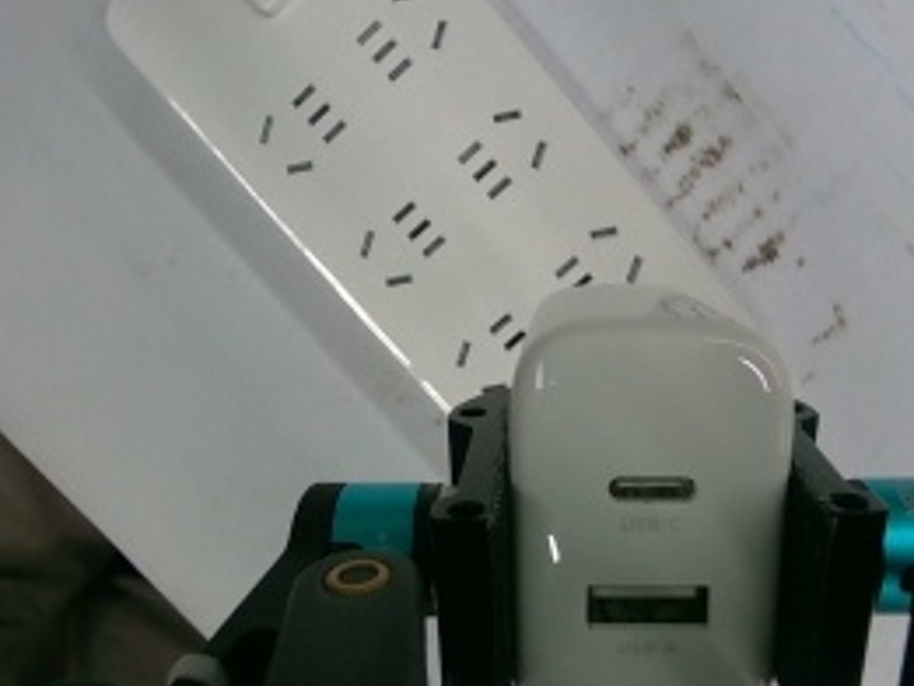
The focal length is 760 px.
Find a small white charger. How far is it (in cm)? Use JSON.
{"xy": [653, 400], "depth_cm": 8.3}
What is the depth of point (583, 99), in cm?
23.7
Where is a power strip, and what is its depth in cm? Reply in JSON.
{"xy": [383, 117], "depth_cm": 21.2}
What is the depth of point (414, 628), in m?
0.064
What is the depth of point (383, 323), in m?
0.224
